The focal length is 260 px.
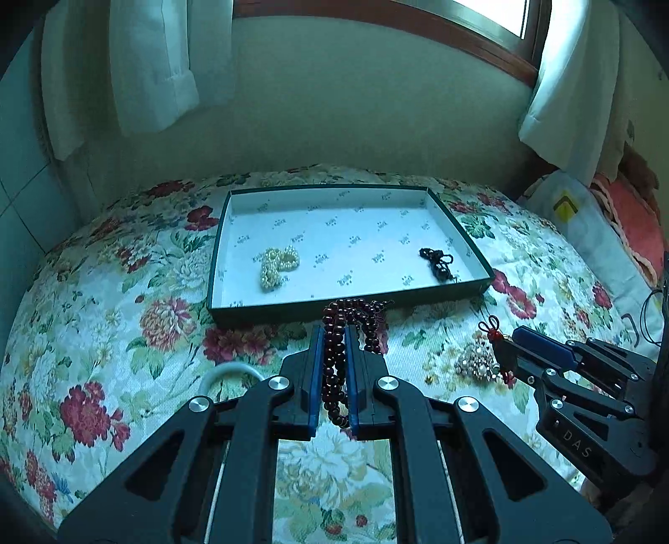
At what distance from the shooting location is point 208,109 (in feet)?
1.372

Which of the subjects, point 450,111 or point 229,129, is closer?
point 229,129

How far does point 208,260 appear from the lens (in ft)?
0.981

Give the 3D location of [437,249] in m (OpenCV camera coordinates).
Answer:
(0.149, -0.030, 0.353)

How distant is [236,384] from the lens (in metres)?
0.203

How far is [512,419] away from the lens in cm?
18.7

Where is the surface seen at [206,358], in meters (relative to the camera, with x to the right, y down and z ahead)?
(-0.122, 0.084, 0.215)

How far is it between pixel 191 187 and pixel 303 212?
0.893ft

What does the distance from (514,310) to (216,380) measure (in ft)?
1.206

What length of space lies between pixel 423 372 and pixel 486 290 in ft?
0.495

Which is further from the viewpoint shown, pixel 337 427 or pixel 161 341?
pixel 161 341

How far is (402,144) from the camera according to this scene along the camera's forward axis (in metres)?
0.577

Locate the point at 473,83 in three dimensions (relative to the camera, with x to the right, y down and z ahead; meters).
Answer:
(0.355, -0.478, 0.456)

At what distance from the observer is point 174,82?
0.243 meters

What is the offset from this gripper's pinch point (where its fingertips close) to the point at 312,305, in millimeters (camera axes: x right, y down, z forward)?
(-20, -3, 104)

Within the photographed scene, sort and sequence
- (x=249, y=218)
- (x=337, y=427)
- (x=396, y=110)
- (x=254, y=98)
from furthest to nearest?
(x=396, y=110), (x=254, y=98), (x=249, y=218), (x=337, y=427)

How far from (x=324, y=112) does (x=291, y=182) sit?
19.4cm

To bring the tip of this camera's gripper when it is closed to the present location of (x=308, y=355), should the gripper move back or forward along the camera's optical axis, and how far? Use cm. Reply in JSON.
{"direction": "back", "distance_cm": 3.7}

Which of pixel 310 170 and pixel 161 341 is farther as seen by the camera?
pixel 310 170

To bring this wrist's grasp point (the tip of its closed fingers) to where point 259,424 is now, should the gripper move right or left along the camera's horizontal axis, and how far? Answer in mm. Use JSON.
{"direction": "left", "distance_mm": 20}

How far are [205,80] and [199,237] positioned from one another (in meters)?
0.279

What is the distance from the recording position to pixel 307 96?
454 mm

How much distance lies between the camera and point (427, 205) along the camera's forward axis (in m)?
0.418

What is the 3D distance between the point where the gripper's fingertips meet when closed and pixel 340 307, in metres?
0.017

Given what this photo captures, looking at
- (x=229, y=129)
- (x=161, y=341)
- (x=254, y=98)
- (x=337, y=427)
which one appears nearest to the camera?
(x=337, y=427)

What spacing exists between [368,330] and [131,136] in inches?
25.41

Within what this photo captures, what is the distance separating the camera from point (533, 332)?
0.461 ft
